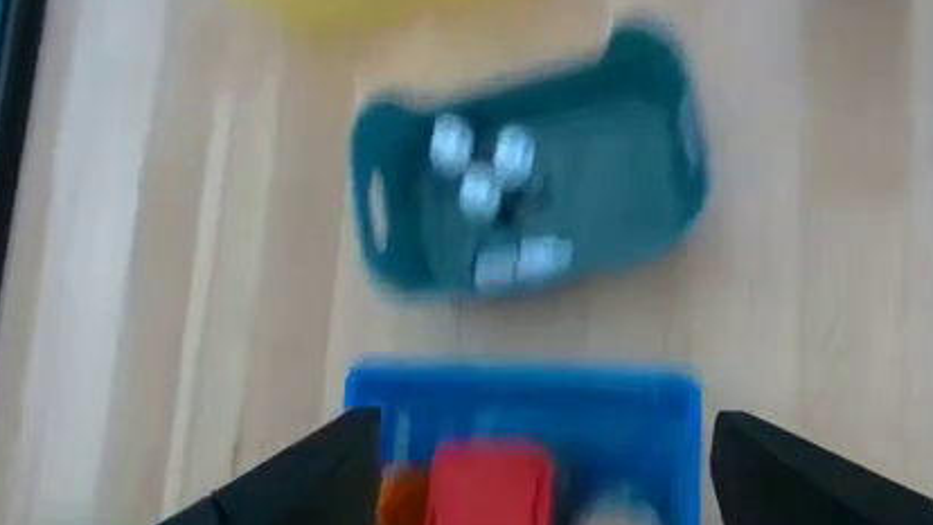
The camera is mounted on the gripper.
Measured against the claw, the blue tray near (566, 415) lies right.
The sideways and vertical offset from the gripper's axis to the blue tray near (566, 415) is 0.032 metres right and 0.110 metres down.
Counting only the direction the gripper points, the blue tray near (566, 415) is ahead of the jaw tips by 0.216 metres.
